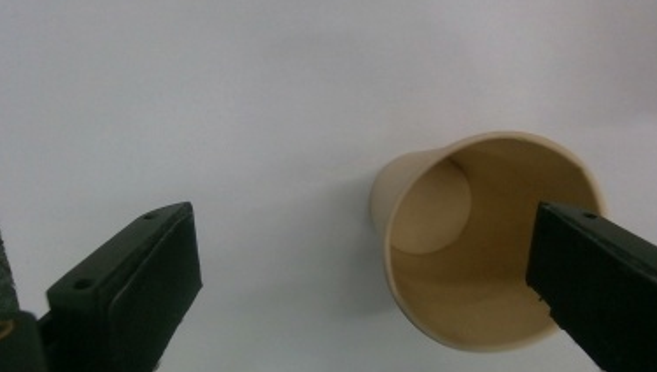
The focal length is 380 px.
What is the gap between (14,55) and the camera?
172 mm

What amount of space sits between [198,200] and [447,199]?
126 millimetres

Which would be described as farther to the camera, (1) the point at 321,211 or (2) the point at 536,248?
(1) the point at 321,211

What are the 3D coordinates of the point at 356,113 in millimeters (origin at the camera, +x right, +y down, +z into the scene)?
(14, -36, 188)

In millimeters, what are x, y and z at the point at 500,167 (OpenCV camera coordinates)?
(72, -8, 160)

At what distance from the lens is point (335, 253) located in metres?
0.20

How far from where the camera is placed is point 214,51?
179 mm

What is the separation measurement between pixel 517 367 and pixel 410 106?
0.538 ft

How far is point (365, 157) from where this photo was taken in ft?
0.63

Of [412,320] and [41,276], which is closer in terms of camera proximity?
[412,320]

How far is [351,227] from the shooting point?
197mm

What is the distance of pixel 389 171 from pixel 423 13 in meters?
0.08

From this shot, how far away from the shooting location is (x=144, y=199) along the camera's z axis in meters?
0.19

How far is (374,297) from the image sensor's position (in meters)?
0.20

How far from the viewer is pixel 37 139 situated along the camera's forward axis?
17.8 centimetres

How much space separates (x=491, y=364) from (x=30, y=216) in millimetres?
257

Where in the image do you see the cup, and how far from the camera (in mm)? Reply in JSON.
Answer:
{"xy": [480, 248], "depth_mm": 178}

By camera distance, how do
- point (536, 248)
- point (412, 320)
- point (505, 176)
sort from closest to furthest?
1. point (536, 248)
2. point (412, 320)
3. point (505, 176)
